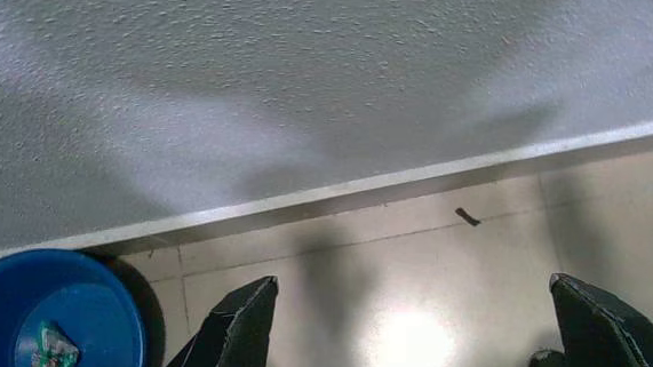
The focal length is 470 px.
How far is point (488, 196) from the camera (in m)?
0.739
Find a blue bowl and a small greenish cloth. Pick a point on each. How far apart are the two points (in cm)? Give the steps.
Blue bowl: pixel (88, 317), depth ≈ 72.4 cm
Small greenish cloth: pixel (55, 359), depth ≈ 67.1 cm
Difference across the image ≈ 5.5 cm
Depth difference = 72.4 - 67.1 = 5.3 cm
Straight-line distance = √(difference across the image² + depth difference²) = √(5.5² + 5.3²) = 7.6 cm
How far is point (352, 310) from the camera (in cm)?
71.9
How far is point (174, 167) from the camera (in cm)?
47.1
